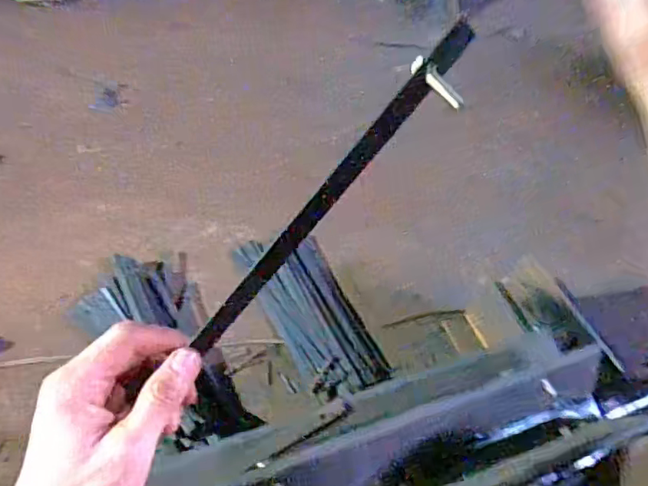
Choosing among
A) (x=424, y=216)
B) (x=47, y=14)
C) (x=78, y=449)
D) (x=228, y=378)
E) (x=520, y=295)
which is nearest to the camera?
(x=78, y=449)

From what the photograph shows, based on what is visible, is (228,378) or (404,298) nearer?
(228,378)

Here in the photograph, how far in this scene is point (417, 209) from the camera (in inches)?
40.34

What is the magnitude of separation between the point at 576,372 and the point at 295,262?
52.8 cm

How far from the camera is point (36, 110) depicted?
1.58 meters

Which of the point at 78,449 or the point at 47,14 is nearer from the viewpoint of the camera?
the point at 78,449

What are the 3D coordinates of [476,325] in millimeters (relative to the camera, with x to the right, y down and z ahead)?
(264, 142, 962)

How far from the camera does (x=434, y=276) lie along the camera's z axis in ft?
3.34

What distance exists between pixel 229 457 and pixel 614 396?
0.47 meters

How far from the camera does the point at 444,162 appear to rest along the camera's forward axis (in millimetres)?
999

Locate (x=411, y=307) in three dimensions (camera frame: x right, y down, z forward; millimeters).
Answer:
(163, 120, 1040)

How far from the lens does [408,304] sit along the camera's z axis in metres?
1.04

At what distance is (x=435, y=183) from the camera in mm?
1009

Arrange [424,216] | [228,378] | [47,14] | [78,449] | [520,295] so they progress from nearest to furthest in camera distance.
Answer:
[78,449] → [520,295] → [228,378] → [424,216] → [47,14]

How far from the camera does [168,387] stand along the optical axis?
0.29 meters

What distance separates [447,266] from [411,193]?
0.15 metres

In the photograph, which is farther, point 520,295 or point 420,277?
point 420,277

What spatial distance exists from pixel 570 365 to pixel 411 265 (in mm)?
435

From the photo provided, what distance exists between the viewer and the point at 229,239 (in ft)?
3.72

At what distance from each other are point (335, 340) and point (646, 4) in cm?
81.7

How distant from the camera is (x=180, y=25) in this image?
1597mm

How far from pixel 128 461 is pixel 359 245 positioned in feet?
2.71

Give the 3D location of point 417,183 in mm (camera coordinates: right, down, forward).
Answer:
(172, -111, 1028)
